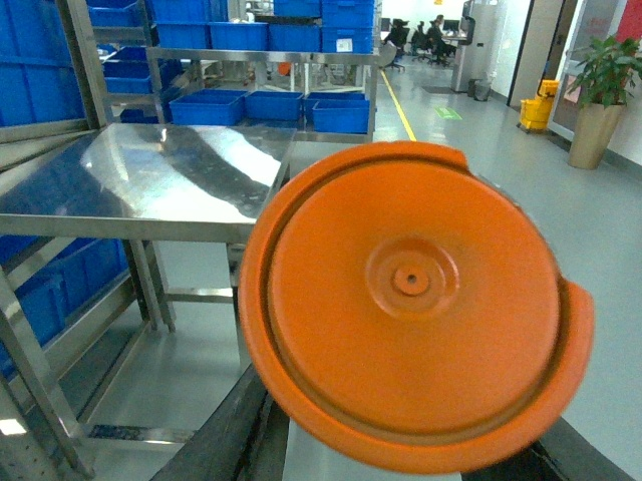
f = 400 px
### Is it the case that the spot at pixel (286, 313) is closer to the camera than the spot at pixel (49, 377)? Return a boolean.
true

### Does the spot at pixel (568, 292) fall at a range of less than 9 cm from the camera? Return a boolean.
true

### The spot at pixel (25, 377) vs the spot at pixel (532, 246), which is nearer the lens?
spot at pixel (532, 246)

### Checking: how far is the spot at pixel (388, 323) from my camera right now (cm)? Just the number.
6.8

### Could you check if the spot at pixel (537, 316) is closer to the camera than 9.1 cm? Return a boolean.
true

